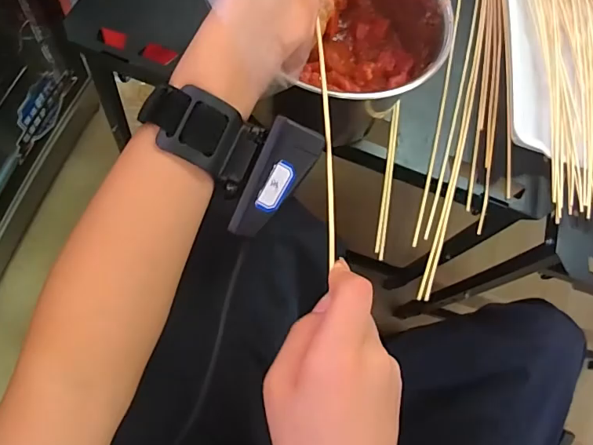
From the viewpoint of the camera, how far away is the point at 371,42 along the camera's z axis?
0.38 meters

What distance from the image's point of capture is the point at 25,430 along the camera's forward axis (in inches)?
7.12

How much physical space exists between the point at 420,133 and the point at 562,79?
169mm

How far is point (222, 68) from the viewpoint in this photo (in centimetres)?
23.1

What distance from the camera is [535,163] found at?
407 millimetres

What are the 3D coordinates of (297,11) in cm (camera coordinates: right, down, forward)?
(0.1, -11.6, 25.0)

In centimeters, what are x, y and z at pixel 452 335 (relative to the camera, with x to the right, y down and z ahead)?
(13.7, 10.4, 40.9)

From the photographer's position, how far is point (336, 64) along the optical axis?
1.085 ft

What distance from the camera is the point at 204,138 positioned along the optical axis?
0.762 feet

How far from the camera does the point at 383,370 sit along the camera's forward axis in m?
0.22

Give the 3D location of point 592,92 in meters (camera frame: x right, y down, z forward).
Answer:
(0.302, -0.119, 0.411)

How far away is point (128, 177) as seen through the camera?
22.4 cm

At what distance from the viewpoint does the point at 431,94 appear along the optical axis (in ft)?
1.35
